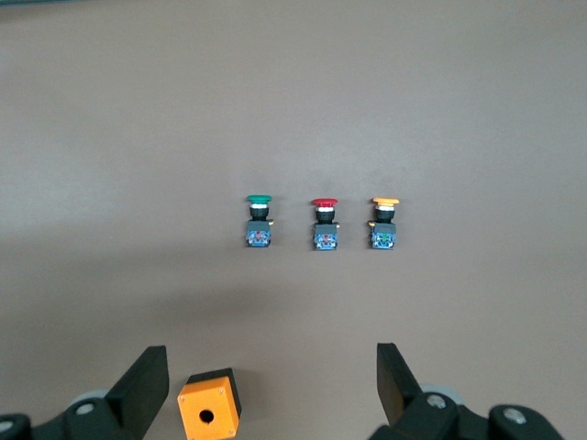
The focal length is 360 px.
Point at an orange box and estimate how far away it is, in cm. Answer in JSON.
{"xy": [208, 402], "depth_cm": 51.5}
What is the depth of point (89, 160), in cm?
55.5
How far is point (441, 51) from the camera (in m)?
0.54
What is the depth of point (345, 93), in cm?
54.7
